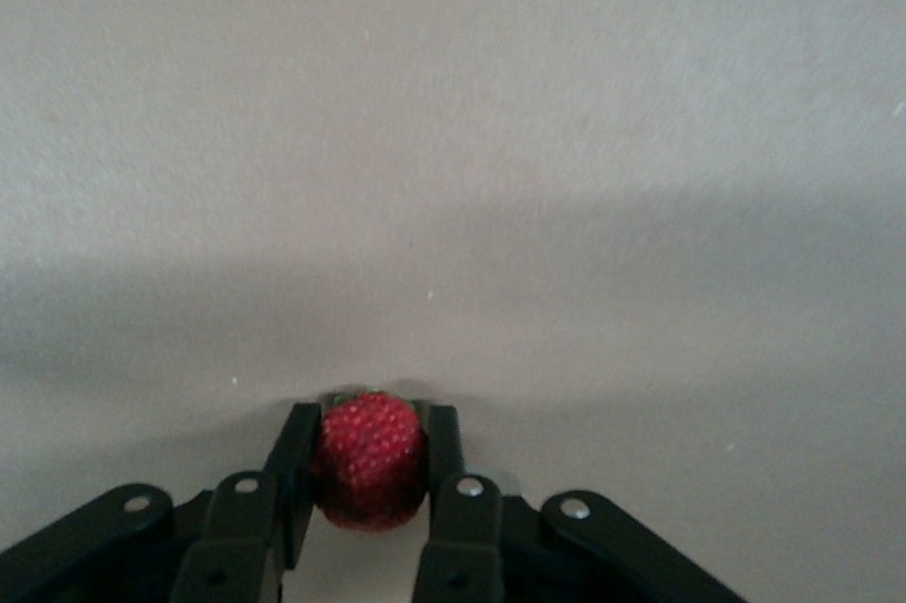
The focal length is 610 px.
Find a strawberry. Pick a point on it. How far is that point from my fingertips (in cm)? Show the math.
Where the fingertips would meet: pixel (373, 463), depth ~ 16.4 cm
Strawberry: pixel (369, 458), depth ~ 13.8 cm
Ahead = object depth - fingertip depth = 13.8 - 16.4 = -2.6 cm
Right of the fingertips ~ 0.1 cm
Down from the fingertips ~ -1.1 cm
Distance = sqrt(ahead**2 + right**2 + down**2) = sqrt((-2.6)**2 + 0.1**2 + (-1.1)**2) = 2.8 cm
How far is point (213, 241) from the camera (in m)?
0.160
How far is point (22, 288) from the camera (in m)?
0.159
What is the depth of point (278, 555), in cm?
11.6
